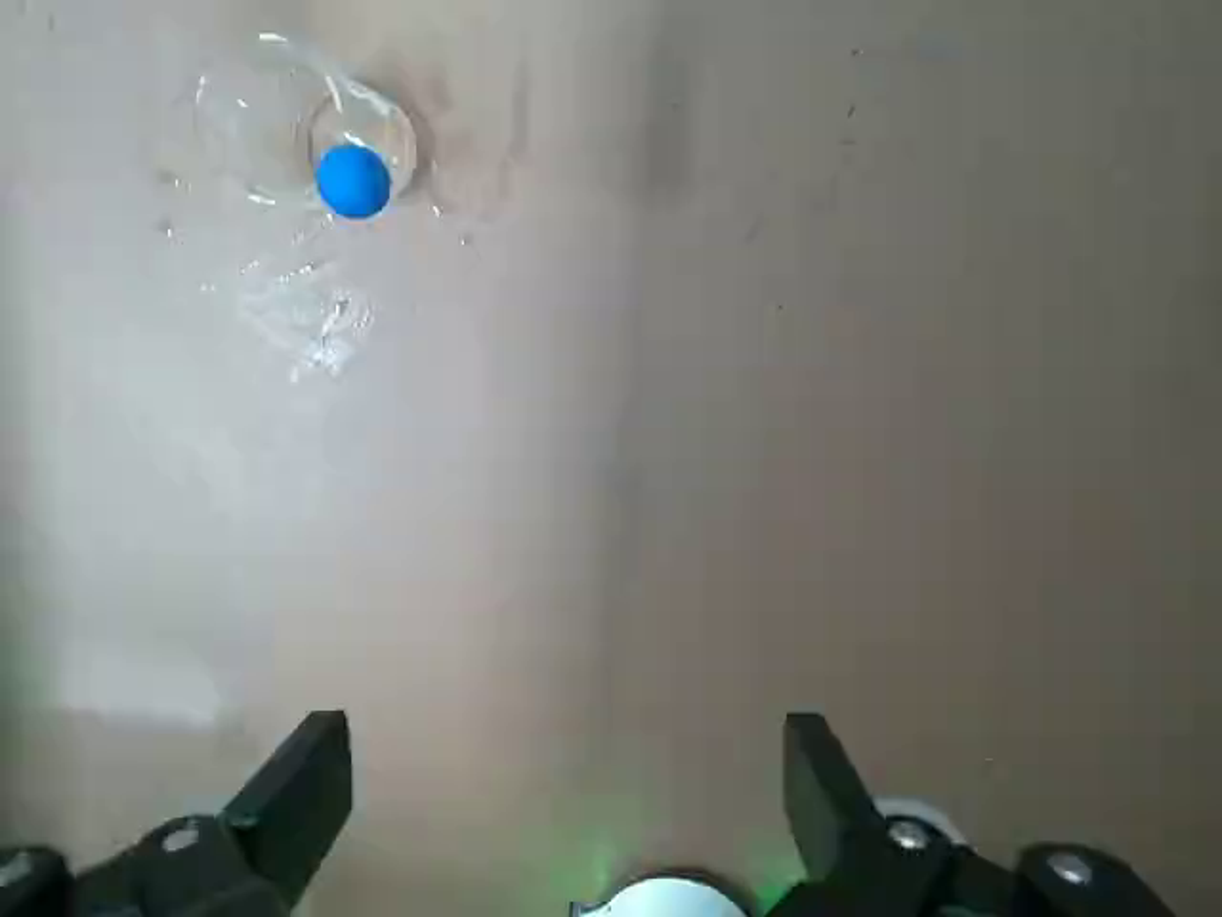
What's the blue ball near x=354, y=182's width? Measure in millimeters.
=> I'd put it at 34 millimeters.
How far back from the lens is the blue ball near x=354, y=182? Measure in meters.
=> That's 0.348 meters.
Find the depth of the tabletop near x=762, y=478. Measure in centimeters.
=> Estimated at 56.6 centimeters.
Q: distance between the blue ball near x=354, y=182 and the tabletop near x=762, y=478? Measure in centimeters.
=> I'd say 35.3 centimeters.
